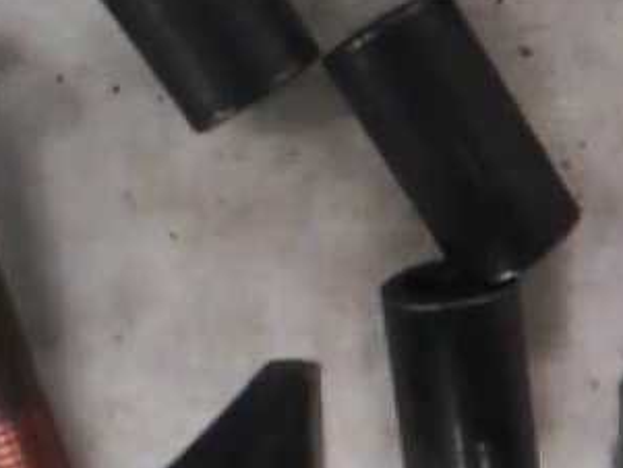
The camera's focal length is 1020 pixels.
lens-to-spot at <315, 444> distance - 11.1 centimetres
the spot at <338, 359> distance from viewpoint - 14.0 centimetres
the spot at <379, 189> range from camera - 13.4 centimetres
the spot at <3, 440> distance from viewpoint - 13.5 centimetres
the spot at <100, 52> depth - 13.1 centimetres
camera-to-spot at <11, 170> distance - 13.5 centimetres
